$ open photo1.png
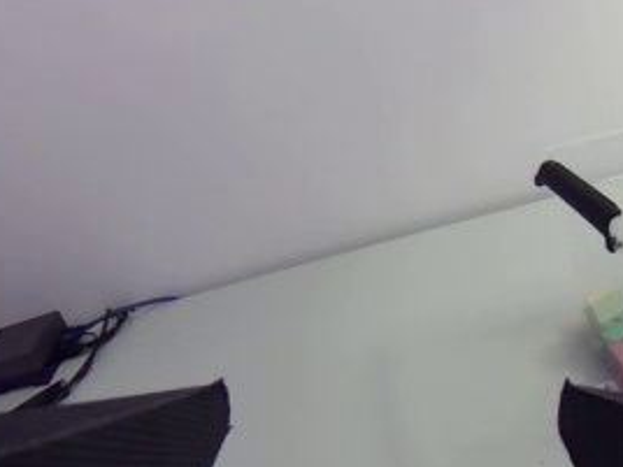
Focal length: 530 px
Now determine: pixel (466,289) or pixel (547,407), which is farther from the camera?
pixel (466,289)
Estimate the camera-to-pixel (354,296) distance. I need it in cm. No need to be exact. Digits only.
63
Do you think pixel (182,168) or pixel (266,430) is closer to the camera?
pixel (266,430)
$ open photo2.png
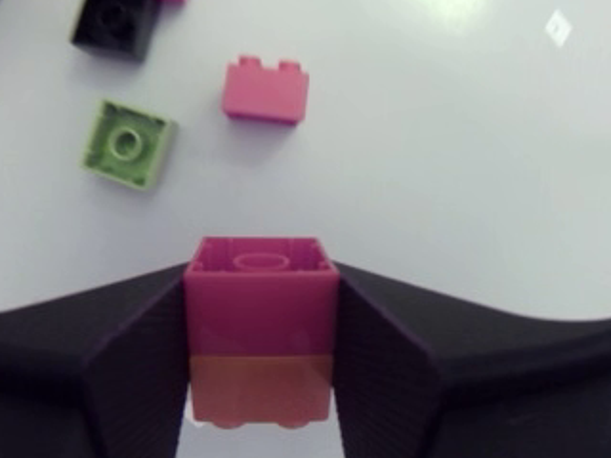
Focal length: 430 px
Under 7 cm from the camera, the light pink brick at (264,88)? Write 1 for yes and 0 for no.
0
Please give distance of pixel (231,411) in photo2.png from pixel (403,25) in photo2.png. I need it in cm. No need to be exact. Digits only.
18
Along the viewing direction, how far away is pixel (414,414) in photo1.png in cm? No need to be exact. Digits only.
43
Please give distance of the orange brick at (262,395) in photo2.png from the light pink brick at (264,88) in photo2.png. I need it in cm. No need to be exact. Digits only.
11
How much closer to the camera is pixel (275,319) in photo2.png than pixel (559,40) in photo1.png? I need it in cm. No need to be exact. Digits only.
52
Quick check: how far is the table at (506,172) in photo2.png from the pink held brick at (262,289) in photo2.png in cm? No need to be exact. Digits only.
16
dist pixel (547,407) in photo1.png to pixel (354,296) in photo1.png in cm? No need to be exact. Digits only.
30
